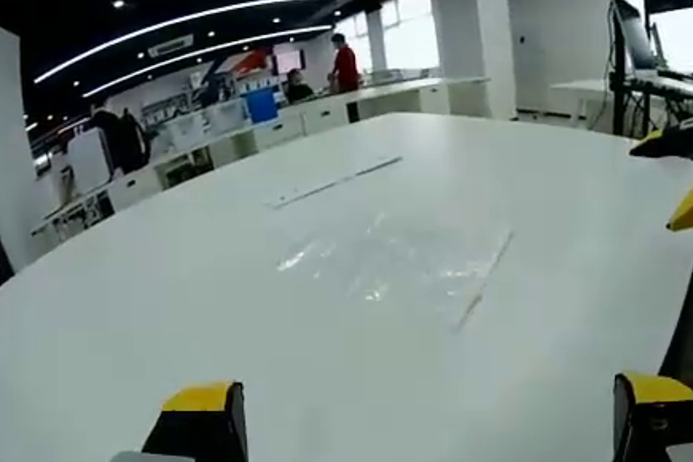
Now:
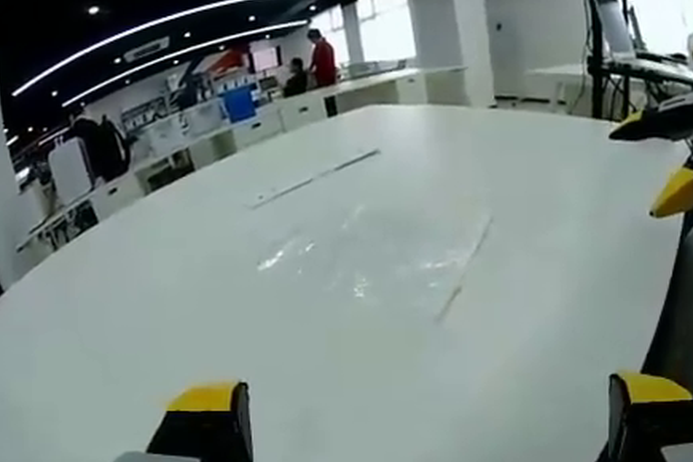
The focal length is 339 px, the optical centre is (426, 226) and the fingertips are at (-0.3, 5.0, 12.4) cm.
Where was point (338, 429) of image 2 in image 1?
[347, 431]
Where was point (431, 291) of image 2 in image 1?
[450, 299]
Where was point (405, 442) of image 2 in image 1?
[416, 446]
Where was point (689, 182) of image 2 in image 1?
out of view
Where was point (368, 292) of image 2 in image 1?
[387, 297]
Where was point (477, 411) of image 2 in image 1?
[490, 419]
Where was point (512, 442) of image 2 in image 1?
[524, 449]
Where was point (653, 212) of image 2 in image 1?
[671, 225]
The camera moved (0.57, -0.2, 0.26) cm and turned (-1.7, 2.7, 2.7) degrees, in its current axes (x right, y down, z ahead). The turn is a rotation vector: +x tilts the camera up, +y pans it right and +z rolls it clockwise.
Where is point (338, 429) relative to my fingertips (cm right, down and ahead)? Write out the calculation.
In image 1: (347, 431)
Lens distortion: too large to triangulate
Depth by eye ≈ 18.9 cm
Right of the camera ≈ -5.8 cm
Down from the camera ≈ 13.4 cm
From the fingertips = (right, down, depth) - fingertips = (-5.8, 13.4, 18.9) - (-0.3, 5.0, 12.4) = (-5.5, 8.4, 6.5) cm
Between the fingers? no
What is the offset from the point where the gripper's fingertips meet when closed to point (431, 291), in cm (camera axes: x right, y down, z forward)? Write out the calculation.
In image 1: (450, 299)
Lens distortion: small
Without the rotation = (450, 299) rotated by (1.7, -2.7, -2.7) degrees = (437, 288)
Parallax in x = 437 - 431 = 6 px, too small to triangulate
Depth by eye ≈ 30.3 cm
Right of the camera = (x - centre x) · depth / focal length = (431 - 426) · 30.3 / 339 = 0.4 cm
Down from the camera = (y - centre y) · depth / focal length = (291 - 226) · 30.3 / 339 = 5.8 cm
From the fingertips = (right, down, depth) - fingertips = (0.4, 5.8, 30.3) - (-0.3, 5.0, 12.4) = (0.7, 0.8, 17.9) cm
Between the fingers? no
